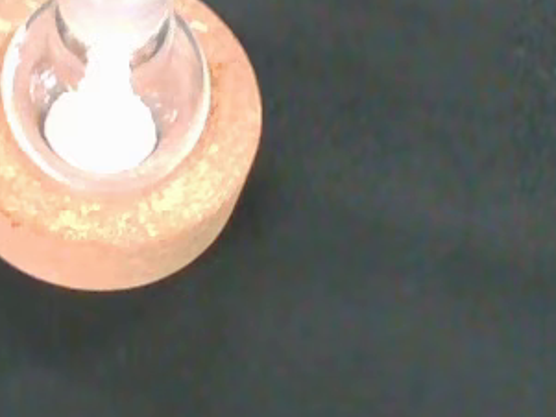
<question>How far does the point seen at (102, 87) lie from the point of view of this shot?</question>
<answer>It's 255 mm away.</answer>
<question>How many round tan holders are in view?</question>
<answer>There is one round tan holder.</answer>
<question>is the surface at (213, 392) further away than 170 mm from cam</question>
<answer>yes</answer>
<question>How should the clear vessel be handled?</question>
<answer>Grip it gently and lift it straight up out of its holder, as it looks like it could be fragile glass.</answer>
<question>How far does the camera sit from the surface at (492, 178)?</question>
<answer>The surface at (492, 178) sits about 327 mm away.</answer>
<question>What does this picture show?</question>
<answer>A clear, glass-like vessel with a bright white area inside sits in a round, tan, cork-like holder on a dark surface.</answer>
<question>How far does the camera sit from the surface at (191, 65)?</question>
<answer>Approximately 270 mm.</answer>
